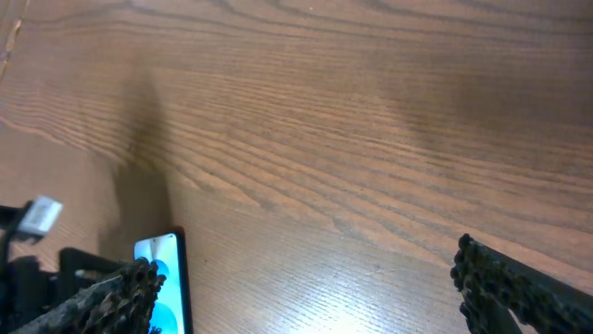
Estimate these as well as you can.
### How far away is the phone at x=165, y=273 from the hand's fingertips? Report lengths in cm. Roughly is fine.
30 centimeters

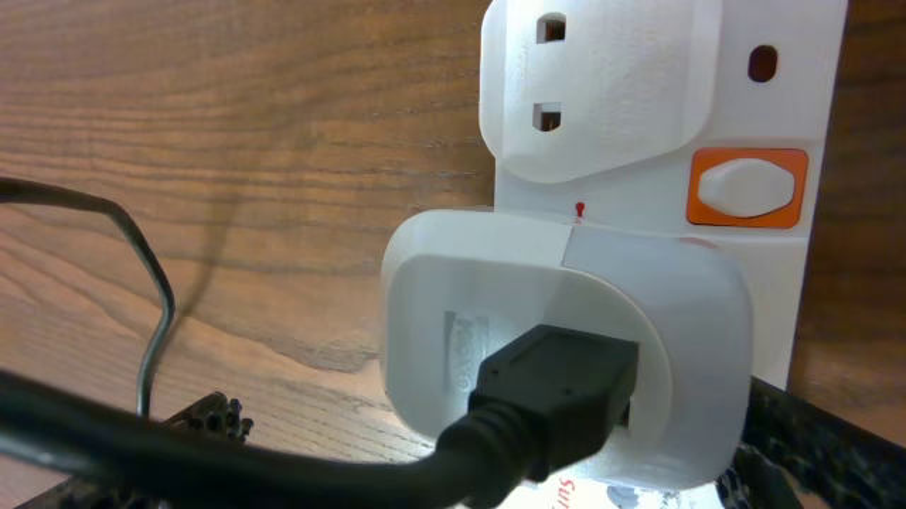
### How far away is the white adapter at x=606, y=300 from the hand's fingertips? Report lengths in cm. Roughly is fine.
4 centimeters

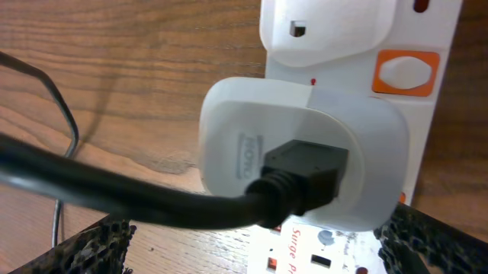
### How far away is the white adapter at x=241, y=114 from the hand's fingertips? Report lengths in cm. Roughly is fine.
4 centimeters

